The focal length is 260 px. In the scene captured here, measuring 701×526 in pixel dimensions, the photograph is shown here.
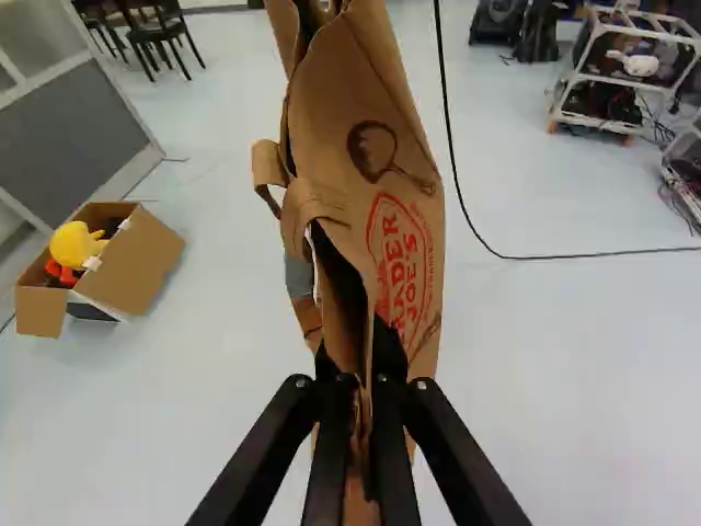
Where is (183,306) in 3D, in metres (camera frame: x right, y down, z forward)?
(-0.789, 0.153, 1.161)

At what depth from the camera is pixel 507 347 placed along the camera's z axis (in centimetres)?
99.7

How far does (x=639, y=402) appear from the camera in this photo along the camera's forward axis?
0.855 metres

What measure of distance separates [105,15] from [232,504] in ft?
17.945

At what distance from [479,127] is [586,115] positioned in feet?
2.212

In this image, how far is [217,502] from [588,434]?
1159 millimetres

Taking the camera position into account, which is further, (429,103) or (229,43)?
(229,43)

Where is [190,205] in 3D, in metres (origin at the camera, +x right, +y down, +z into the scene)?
(-1.027, -0.400, 1.572)

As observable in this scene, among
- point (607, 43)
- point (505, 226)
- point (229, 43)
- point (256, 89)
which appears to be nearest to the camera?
point (505, 226)

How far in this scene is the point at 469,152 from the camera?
1787 mm

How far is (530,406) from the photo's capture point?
2.872ft

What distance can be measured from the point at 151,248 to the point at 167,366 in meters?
0.517

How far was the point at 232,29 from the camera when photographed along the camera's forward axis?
164.35 inches

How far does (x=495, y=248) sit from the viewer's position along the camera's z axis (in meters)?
1.291

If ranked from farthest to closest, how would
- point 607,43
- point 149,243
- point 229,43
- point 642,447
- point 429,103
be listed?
point 229,43 > point 429,103 > point 607,43 > point 149,243 > point 642,447

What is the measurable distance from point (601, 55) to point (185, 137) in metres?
2.983

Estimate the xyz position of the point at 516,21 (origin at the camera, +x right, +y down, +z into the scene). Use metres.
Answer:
(1.878, -3.018, 3.079)

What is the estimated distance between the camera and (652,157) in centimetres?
166.9

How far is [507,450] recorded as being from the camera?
80.3 centimetres

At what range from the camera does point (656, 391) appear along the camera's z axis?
868 mm

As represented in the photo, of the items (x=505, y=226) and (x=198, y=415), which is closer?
(x=198, y=415)

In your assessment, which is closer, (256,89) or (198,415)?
(198,415)

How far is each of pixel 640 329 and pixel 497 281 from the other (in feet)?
1.806
